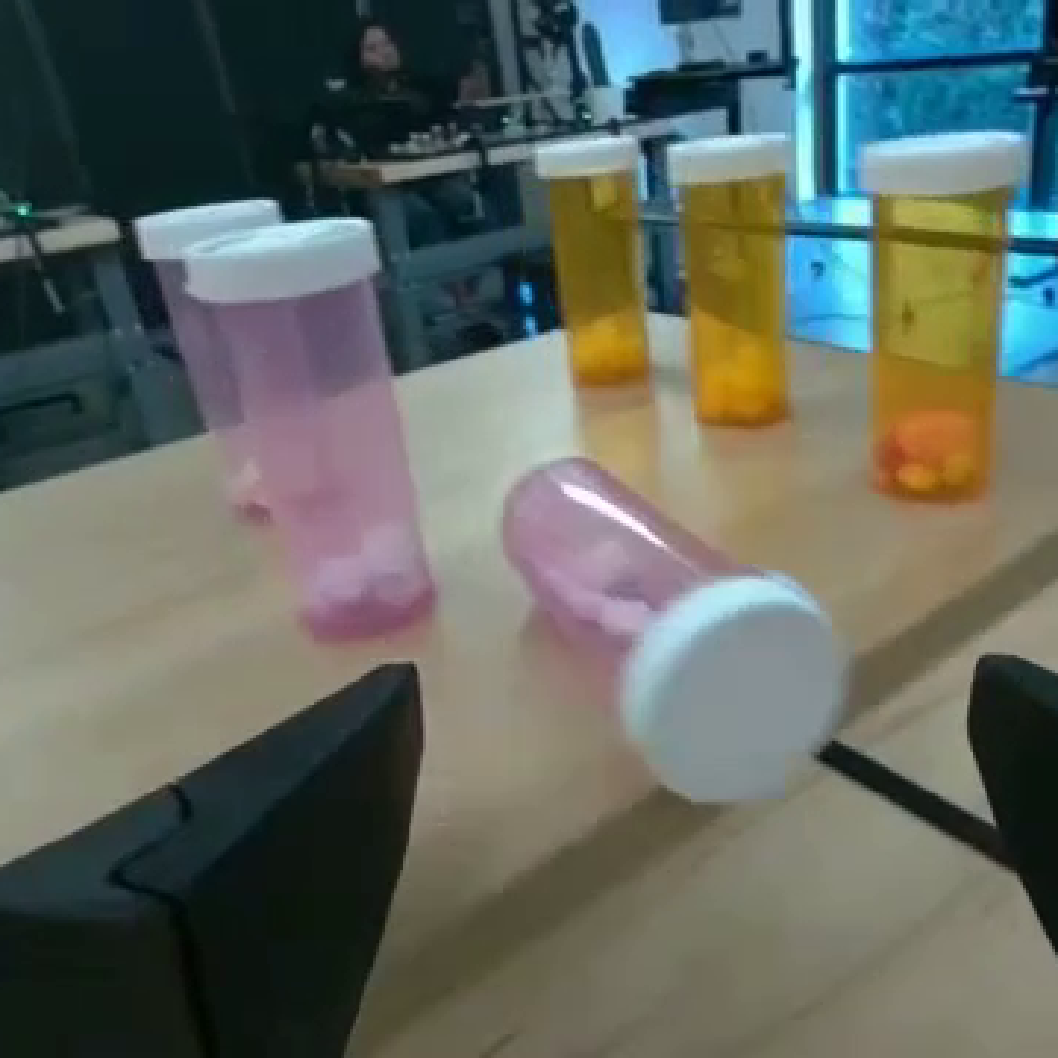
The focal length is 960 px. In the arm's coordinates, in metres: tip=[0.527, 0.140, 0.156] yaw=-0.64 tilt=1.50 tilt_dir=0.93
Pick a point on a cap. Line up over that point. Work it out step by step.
Cap: at (736, 671)
Where the gripper would land: (694, 704)
Gap right in the image ≈ 0.005 m
Gap up in the image ≈ -0.001 m
Image right, in the arm's axes = (cos(yaw), sin(yaw)) = (cos(-0.64), sin(-0.64)) = (0.802, -0.597)
Image up, in the arm's axes = (-sin(yaw), cos(yaw)) = (0.597, 0.802)
Move = gap right · image right + gap up · image up = 0.005 · (0.802, -0.597) + (-0.001) · (0.597, 0.802) = (0.003, -0.004) m
New position = tip + move = (0.527, 0.140) + (0.003, -0.004) = (0.530, 0.136) m
Length of the move = √(0.003² + (-0.004)²) = 0.005 m
Lined up already (within 0.02 m)? 0.005 < 0.02, so yes
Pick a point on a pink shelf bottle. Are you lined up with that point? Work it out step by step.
Pink shelf bottle: at (174, 221)
Where the gripper would land: (694, 704)
Gap right in the image ≈ -0.089 m
Gap up in the image ≈ 0.098 m
Image right, in the arm's axes = (cos(yaw), sin(yaw)) = (cos(-0.64), sin(-0.64)) = (0.802, -0.597)
Image up, in the arm's axes = (-sin(yaw), cos(yaw)) = (0.597, 0.802)
Move = gap right · image right + gap up · image up = -0.089 · (0.802, -0.597) + 0.098 · (0.597, 0.802) = (-0.013, 0.132) m
New position = tip + move = (0.527, 0.140) + (-0.013, 0.132) = (0.514, 0.272) m
Length of the move = √((-0.013)² + 0.132²) = 0.133 m
Lined up (within 0.02 m)? 0.133 ≥ 0.02, so no
